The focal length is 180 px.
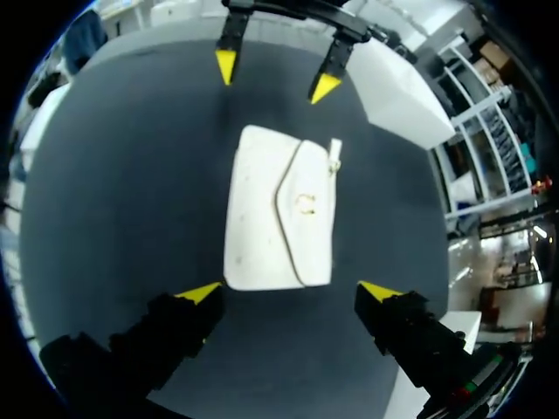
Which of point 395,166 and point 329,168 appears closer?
point 329,168

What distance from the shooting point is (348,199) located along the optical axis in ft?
1.05

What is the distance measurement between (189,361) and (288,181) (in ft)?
0.96

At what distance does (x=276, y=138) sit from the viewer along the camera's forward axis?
0.23 m

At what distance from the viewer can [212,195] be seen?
244 mm

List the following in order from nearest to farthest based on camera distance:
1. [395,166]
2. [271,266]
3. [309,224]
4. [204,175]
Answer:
[271,266], [309,224], [204,175], [395,166]

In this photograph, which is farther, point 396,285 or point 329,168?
point 396,285

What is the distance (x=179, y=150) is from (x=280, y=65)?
33.4 centimetres

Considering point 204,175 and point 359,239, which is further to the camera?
point 359,239

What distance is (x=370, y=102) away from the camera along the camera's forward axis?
381 millimetres

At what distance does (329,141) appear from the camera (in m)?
0.34

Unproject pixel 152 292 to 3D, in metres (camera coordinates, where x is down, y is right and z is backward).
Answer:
(0.103, -0.185, -0.186)

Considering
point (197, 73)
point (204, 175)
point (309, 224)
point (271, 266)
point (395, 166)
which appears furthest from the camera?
point (395, 166)

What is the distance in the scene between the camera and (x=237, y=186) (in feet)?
0.65

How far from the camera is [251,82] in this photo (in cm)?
31.1

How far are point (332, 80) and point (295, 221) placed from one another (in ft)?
0.52

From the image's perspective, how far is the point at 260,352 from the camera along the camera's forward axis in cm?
21.7

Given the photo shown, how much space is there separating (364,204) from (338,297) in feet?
0.58

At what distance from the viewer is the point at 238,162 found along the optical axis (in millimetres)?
204

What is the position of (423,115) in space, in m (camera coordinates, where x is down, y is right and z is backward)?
(-0.263, 0.349, -0.333)

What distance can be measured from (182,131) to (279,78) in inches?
9.87

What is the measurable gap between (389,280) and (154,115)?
0.55 m

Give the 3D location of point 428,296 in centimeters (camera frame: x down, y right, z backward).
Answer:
(21.6, 37.9, -36.2)
